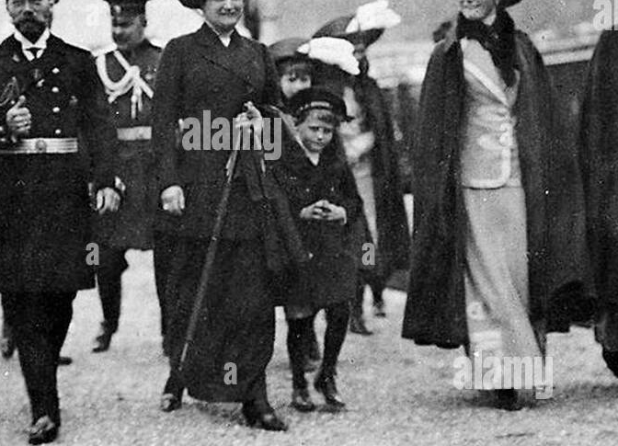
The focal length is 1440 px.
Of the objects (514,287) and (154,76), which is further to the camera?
(154,76)

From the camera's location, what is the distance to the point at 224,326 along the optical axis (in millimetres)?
5928

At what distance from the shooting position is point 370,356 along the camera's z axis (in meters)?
7.53

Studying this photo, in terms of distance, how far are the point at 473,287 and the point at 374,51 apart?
3862 millimetres

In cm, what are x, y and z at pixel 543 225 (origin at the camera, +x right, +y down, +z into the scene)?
(102, 1, 629)

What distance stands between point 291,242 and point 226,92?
0.68 m

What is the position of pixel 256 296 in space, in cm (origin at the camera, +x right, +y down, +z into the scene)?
(-22, 30, 594)

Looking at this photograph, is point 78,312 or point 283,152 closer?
point 283,152

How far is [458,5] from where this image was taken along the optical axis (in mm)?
6401

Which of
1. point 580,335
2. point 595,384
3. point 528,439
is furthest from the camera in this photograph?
point 580,335

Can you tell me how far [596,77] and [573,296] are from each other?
0.99 m

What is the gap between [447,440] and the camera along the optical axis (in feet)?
18.4

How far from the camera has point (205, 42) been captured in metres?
5.92

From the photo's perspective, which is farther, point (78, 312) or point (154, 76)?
point (78, 312)

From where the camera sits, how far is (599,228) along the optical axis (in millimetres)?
6509

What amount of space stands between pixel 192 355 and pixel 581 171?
1.99 m

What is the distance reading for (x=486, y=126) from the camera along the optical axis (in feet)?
20.6

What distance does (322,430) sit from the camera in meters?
5.81

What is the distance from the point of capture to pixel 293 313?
249 inches

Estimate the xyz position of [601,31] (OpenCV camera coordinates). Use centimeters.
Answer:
(132, -86, 653)

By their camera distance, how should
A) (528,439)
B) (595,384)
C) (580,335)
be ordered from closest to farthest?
(528,439) < (595,384) < (580,335)

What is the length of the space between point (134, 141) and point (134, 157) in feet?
0.30

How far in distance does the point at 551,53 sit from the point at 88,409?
6.34 meters
